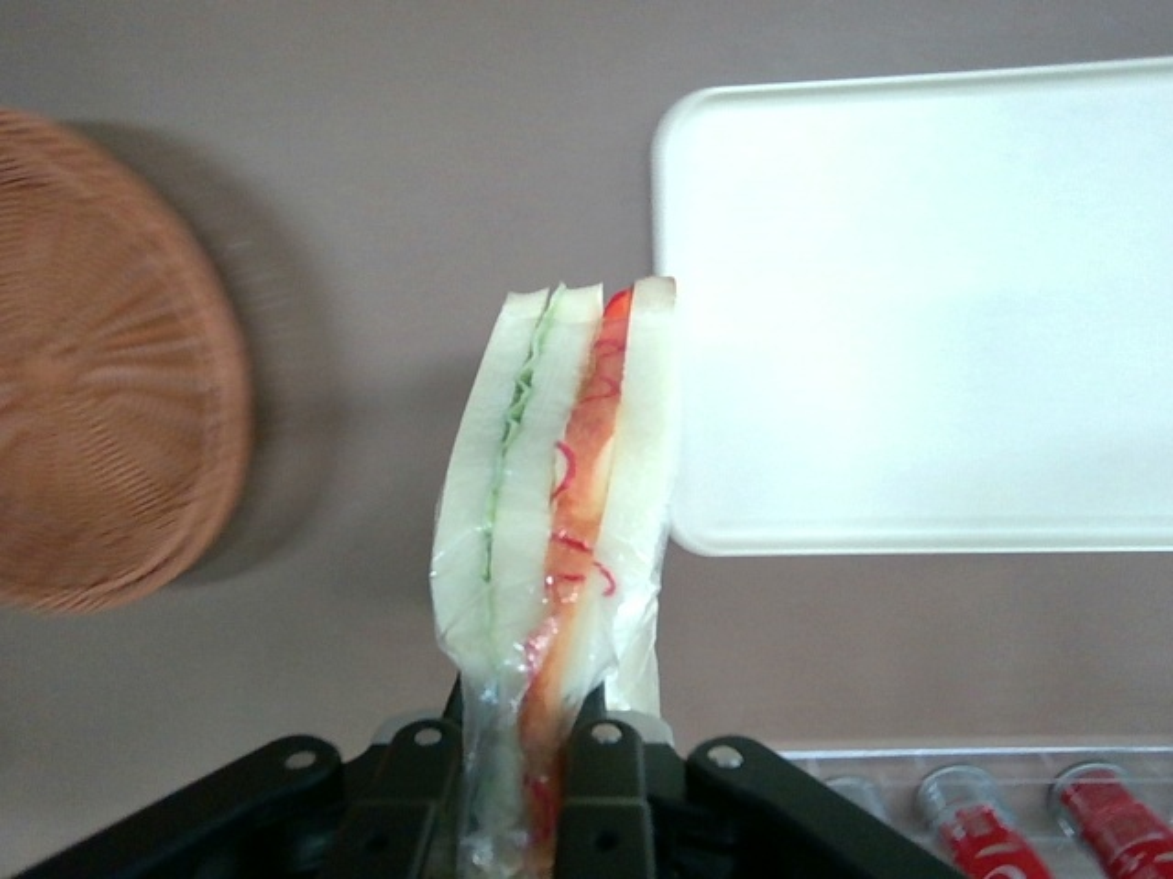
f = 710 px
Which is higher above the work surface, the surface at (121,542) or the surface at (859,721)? surface at (121,542)
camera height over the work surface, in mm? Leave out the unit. 423
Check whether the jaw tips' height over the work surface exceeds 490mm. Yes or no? No
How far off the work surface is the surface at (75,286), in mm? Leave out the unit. 16
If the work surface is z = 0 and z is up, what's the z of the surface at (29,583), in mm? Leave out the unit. 47
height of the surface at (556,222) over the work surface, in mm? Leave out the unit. 0
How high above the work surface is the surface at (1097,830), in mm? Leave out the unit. 46
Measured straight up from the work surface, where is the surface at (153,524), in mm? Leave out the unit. 22
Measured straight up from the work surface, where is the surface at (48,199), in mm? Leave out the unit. 16
